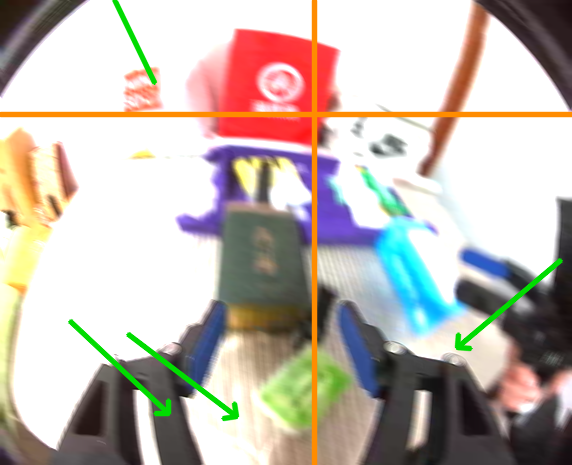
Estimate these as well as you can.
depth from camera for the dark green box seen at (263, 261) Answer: Close to 185 millimeters.
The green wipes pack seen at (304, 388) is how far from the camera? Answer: I'd say 158 millimeters.
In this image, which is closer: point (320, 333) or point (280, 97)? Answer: Looks like point (320, 333).
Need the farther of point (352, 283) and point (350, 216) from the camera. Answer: Point (350, 216) is more distant.
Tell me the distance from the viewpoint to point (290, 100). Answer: Close to 393 millimeters.
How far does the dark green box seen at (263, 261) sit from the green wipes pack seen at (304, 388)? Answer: Roughly 116 millimeters.
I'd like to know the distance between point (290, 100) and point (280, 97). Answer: The distance is about 23 millimeters.
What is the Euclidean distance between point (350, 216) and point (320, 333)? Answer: roughly 207 millimeters
